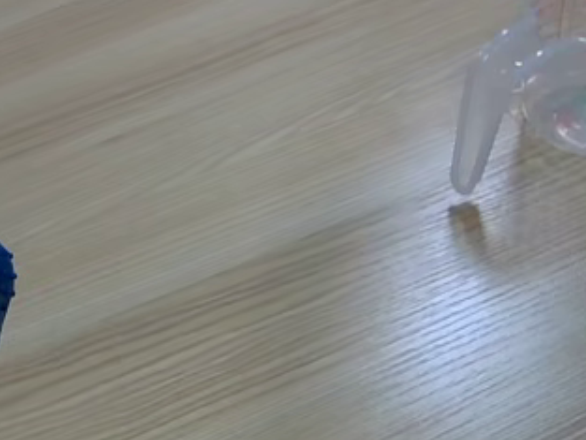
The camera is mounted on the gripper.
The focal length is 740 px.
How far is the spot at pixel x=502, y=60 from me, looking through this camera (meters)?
Looks like 0.356 m.

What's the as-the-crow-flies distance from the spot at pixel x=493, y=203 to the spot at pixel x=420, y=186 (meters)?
Just about 0.040 m.

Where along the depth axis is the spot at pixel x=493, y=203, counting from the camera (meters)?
It's about 0.397 m away.

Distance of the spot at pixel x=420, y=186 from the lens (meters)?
Approximately 0.412 m.

